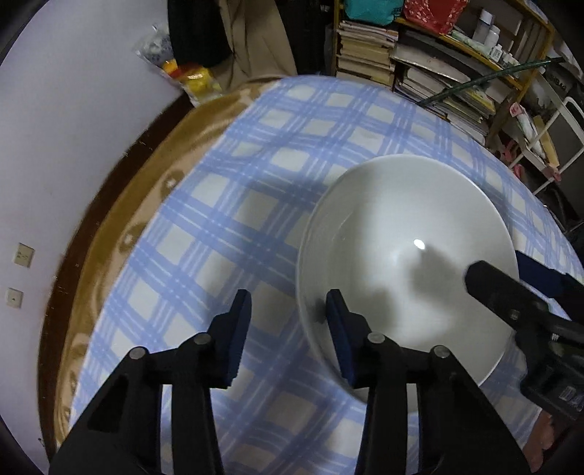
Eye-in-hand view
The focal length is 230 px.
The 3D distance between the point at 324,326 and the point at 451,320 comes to 3.8 inches.
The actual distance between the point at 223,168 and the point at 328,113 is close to 4.8 inches.
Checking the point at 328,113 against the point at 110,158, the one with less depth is the point at 328,113.
